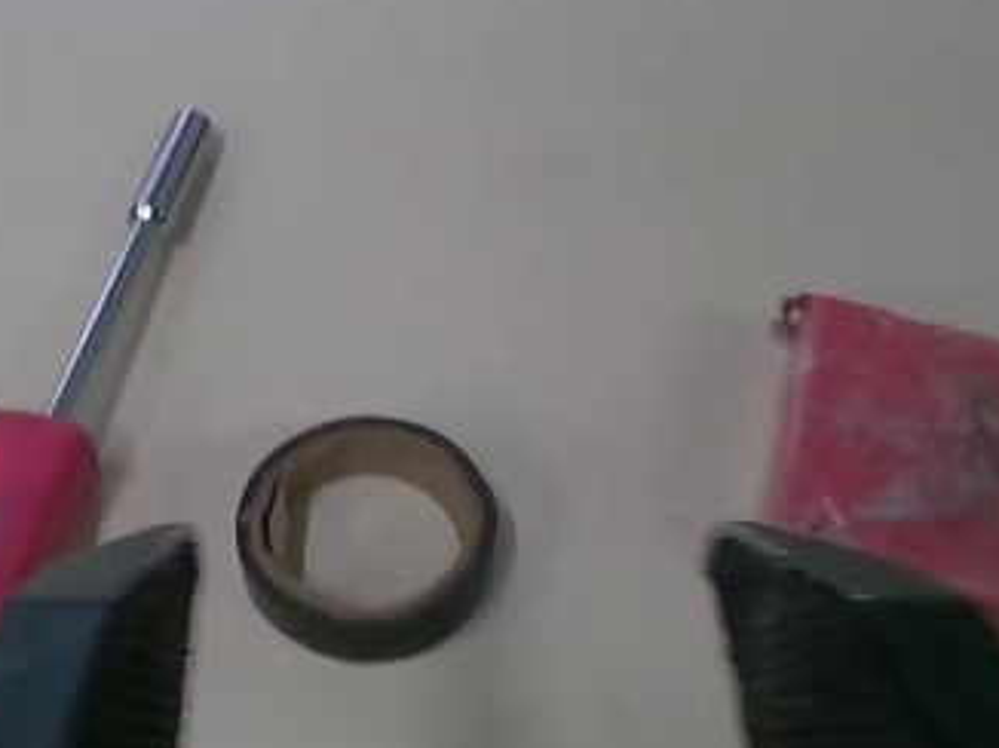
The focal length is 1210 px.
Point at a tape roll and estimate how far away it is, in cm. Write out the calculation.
Pixel: (412, 455)
Edges: (237, 539), (497, 539)
Span in the image = 497 - 237 = 260 px
Physical span ≈ 4.2 cm
Distance from the camera = focal length * physical span / span in the image = 1210 * 4.2 / 260 = 19.5 cm
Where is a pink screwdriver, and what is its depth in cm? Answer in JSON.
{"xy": [22, 504], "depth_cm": 19.2}
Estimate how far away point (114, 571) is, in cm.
8.5
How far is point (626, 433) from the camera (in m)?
0.217
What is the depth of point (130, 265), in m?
0.233
